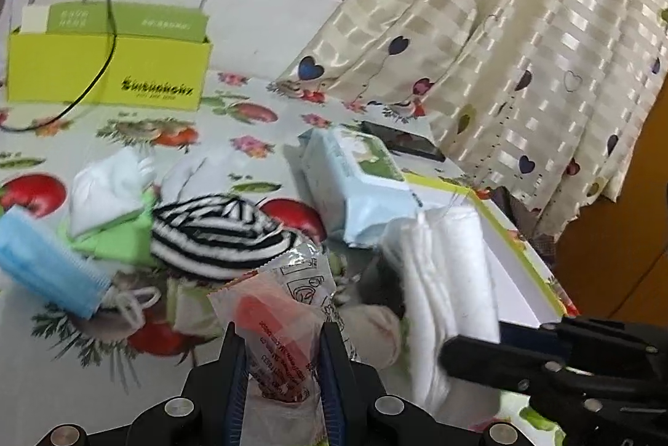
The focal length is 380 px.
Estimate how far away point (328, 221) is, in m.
0.344
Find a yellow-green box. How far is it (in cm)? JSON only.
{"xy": [50, 67], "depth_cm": 37.6}
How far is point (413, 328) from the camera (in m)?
0.152
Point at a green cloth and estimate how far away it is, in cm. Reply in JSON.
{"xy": [125, 239], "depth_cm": 25.9}
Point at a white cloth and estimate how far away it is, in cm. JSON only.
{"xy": [108, 187], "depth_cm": 24.7}
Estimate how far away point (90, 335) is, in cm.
20.8
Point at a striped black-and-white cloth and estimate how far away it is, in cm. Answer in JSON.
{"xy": [214, 237], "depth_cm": 20.1}
